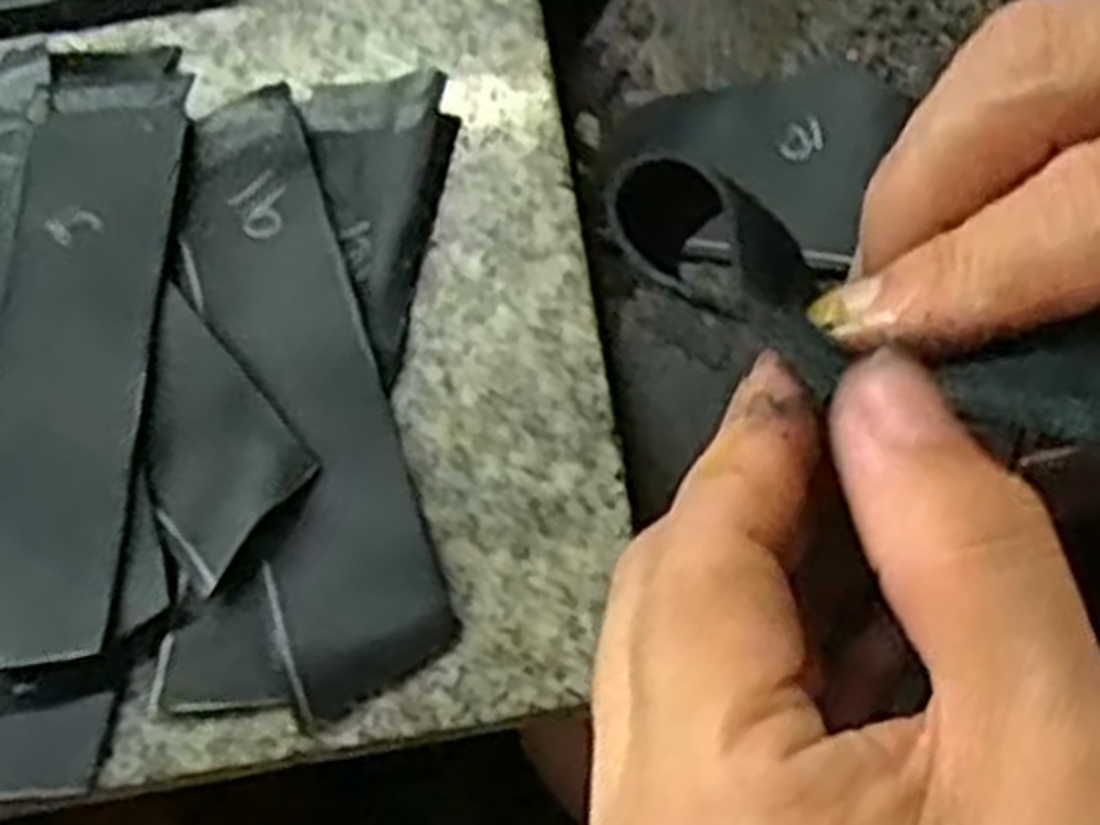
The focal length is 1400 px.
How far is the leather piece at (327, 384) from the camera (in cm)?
26.3
